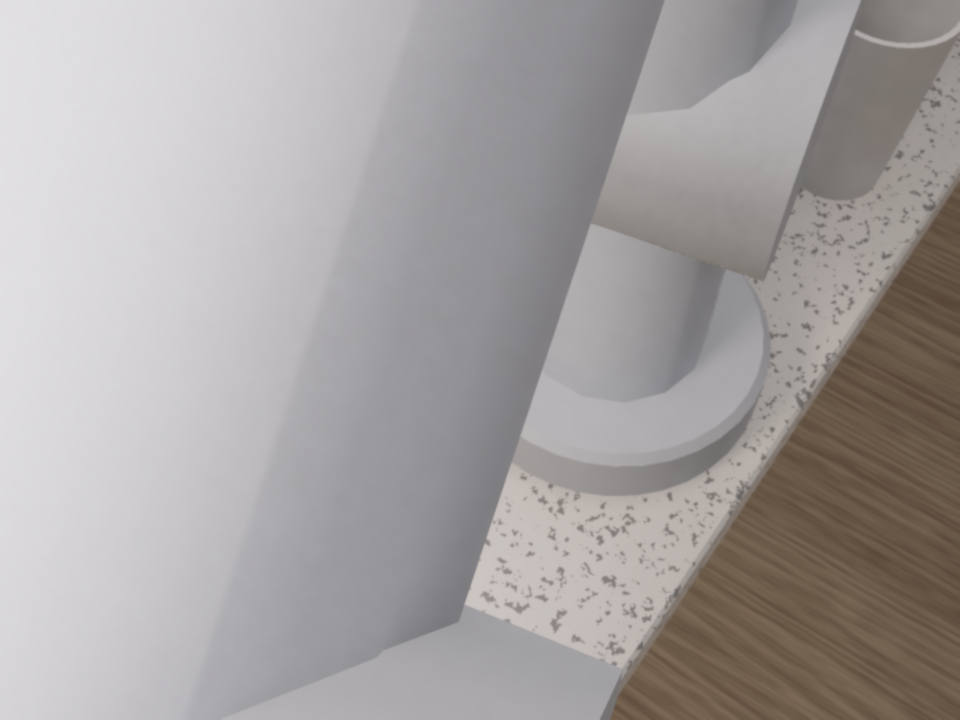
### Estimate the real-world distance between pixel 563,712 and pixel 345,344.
Roughly 1.7 inches.

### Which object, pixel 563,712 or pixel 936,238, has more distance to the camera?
Pixel 936,238.

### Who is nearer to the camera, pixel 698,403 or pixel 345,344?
Pixel 345,344.

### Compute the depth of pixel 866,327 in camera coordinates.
Roughly 67.9 inches.

